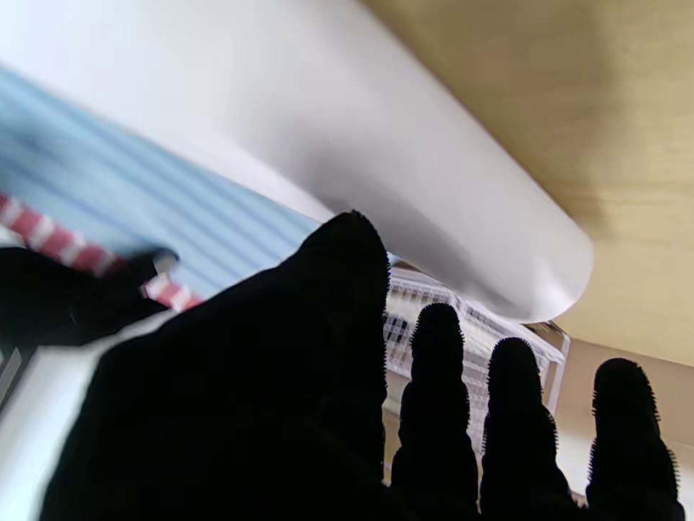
1. please estimate depth for the surface at x=65, y=227
A) 0.647 metres
B) 0.317 metres
B
2. Depth estimate for the surface at x=633, y=57, please.
A) 0.038 metres
B) 0.082 metres
B
3. Which object has the greater depth, the surface at x=637, y=284 or the surface at x=666, y=30?
A) the surface at x=637, y=284
B) the surface at x=666, y=30
A
4. Distance between the surface at x=666, y=30 and the surface at x=65, y=227 please
A) 0.065 metres
B) 0.364 metres
C) 0.205 metres
D) 0.115 metres
B
